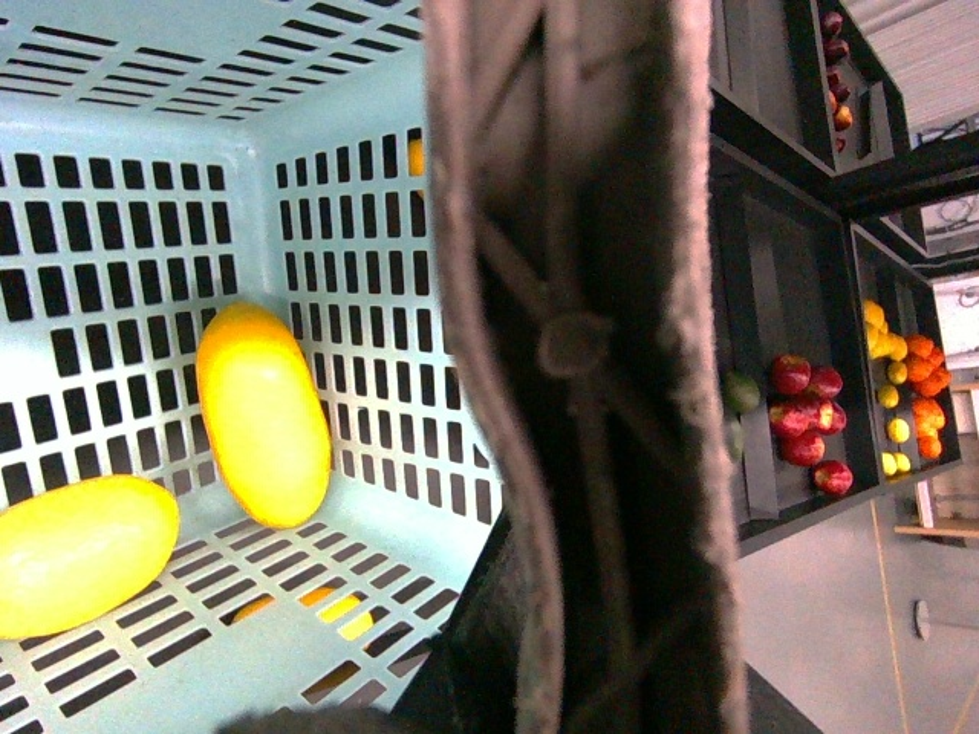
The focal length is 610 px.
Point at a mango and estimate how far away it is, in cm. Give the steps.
Pixel: (262, 413)
Endpoints: (232, 302), (293, 527)
Apparent size = √((293 - 232)² + (527 - 302)²) = 233 px
Physical size ≈ 11.4 cm
Distance from the camera = focal length × physical size / apparent size = 610 × 11.4 / 233 = 29.8 cm
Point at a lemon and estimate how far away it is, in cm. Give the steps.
Pixel: (77, 552)
Endpoints: (63, 486), (102, 615)
Apparent size = √((102 - 63)² + (615 - 486)²) = 135 px
Physical size ≈ 5.5 cm
Distance from the camera = focal length × physical size / apparent size = 610 × 5.5 / 135 = 24.9 cm
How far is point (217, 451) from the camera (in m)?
0.283
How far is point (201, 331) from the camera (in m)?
0.301
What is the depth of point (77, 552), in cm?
23.7
